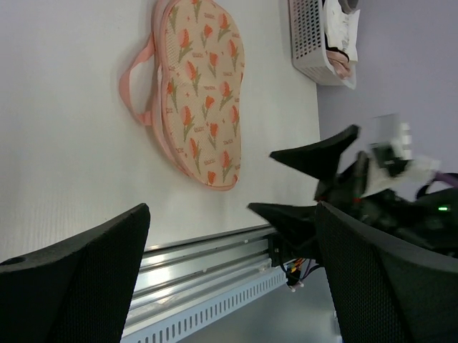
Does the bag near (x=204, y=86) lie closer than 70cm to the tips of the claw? Yes.
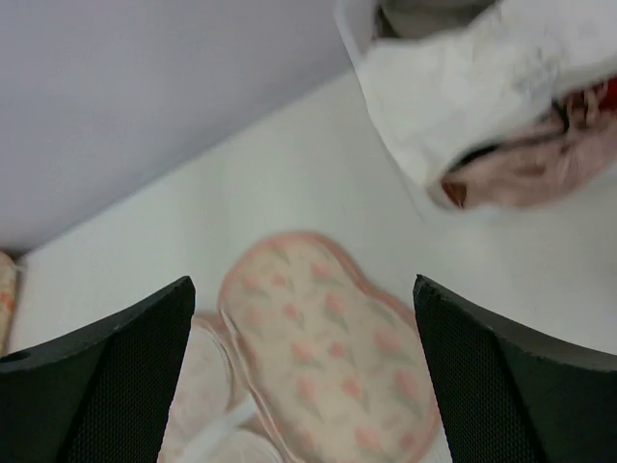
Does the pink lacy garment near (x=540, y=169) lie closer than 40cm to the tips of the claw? Yes.
